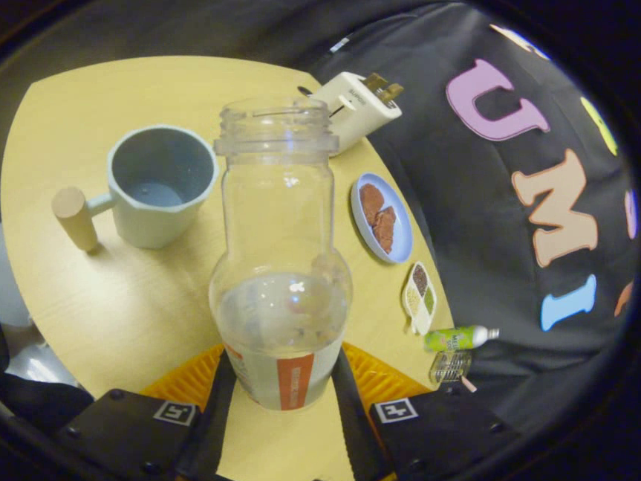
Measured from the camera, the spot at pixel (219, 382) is 8.8 cm away.
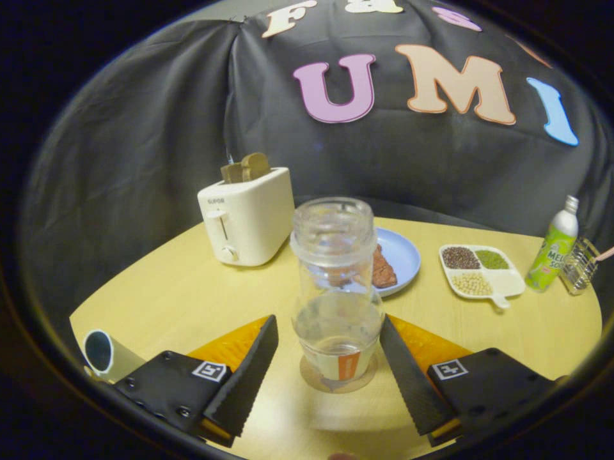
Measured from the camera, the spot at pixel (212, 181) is 80.5 cm away.
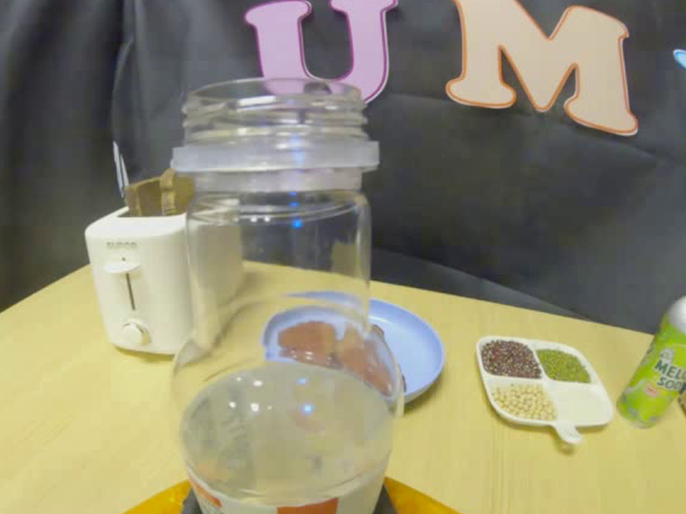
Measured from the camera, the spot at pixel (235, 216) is 7.5 cm away.
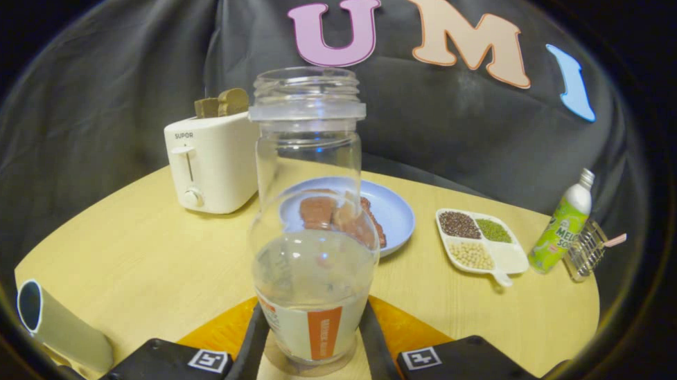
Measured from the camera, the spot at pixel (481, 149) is 52.8 cm away.
